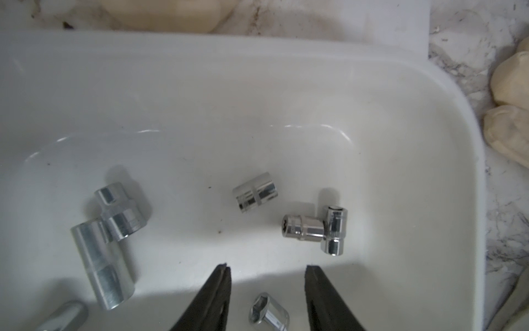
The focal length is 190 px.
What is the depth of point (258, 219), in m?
0.13
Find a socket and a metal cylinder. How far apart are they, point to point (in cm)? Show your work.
Socket: at (269, 315), depth ~ 13.1 cm
Metal cylinder: at (61, 315), depth ~ 11.4 cm
Offset across the image ~ 13.0 cm
Depth offset = 13.1 - 11.4 = 1.7 cm
Distance = sqrt(offset across the image**2 + depth offset**2) = sqrt(13.0**2 + 1.7**2) = 13.1 cm
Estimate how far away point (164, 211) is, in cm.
12.0
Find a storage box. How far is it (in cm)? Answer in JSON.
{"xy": [372, 100], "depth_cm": 9.1}
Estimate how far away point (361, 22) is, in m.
0.12
